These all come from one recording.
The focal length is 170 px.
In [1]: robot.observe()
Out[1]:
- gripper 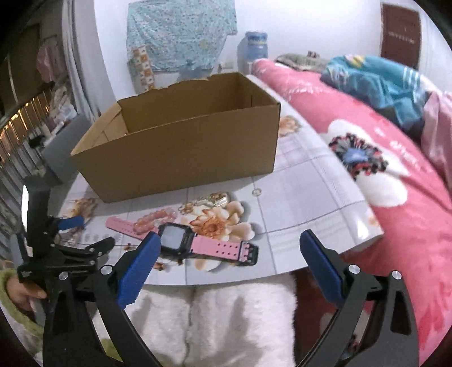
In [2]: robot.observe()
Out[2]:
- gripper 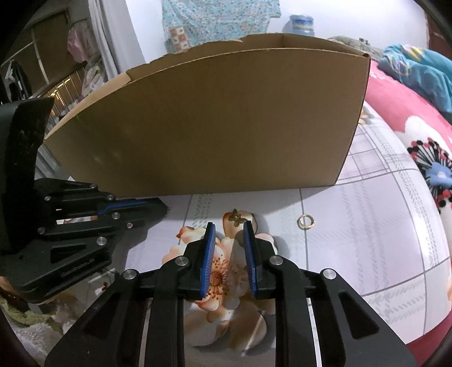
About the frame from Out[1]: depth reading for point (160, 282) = 6.5 inches.
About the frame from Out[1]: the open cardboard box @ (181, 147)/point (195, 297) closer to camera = Point (195, 297).
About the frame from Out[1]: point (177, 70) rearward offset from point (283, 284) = 60.0 inches.
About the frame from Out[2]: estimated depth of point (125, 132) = 3.9 inches.
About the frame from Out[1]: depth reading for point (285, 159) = 10.7 inches.
